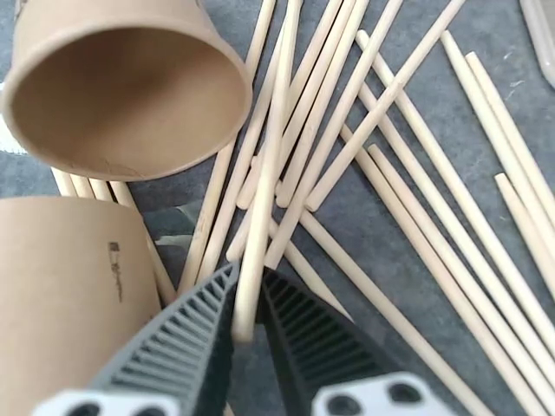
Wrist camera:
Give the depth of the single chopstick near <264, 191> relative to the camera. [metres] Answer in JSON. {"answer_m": 0.11}
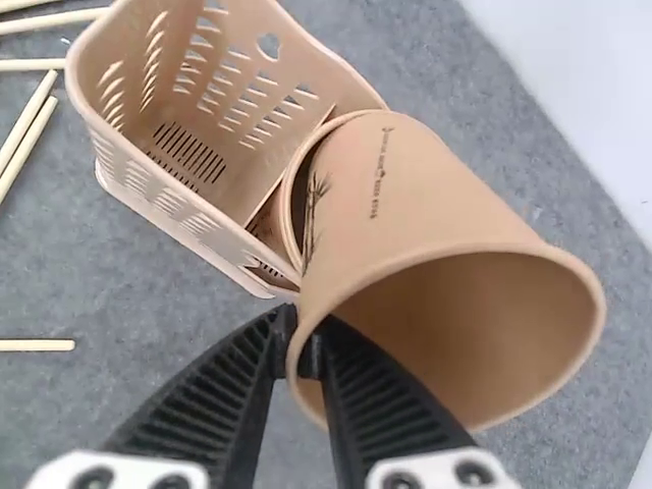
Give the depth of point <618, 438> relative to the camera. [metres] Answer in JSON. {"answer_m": 0.49}
